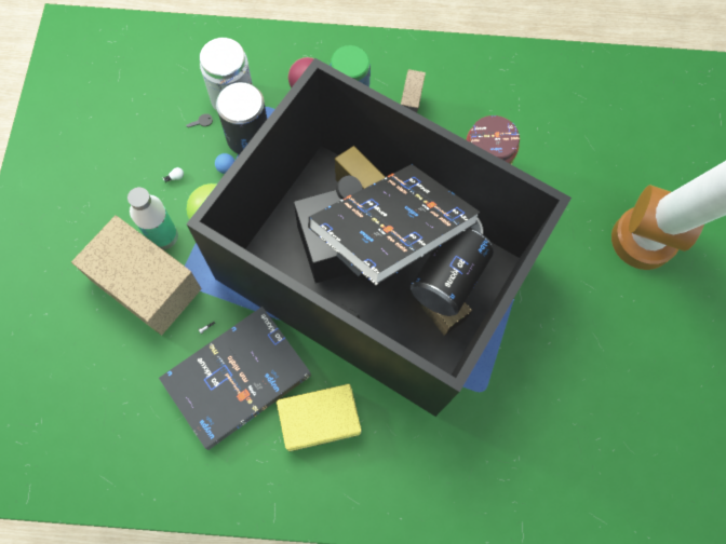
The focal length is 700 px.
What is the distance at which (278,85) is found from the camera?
1.215 metres

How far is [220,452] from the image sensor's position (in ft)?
3.305

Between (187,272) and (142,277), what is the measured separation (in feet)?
0.214

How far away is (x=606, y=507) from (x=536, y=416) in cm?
15.7

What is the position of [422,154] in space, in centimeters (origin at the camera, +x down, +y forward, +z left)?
(-17.0, 101.2, -8.7)

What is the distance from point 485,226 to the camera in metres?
1.090

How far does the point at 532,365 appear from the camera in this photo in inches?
41.92

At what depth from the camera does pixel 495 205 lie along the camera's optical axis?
1.019 metres

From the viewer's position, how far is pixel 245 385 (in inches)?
39.89

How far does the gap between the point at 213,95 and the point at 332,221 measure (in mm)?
389

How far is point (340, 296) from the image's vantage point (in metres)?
1.088

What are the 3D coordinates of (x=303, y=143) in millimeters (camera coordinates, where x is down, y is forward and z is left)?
(-201, 1084, 93)

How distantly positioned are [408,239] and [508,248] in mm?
283

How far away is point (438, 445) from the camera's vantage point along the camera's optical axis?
1.021 metres

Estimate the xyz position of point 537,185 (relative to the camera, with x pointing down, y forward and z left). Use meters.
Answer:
(-0.114, 0.920, -0.229)

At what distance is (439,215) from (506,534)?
0.459 metres

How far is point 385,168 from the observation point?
111.6cm

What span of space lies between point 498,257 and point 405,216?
261 mm
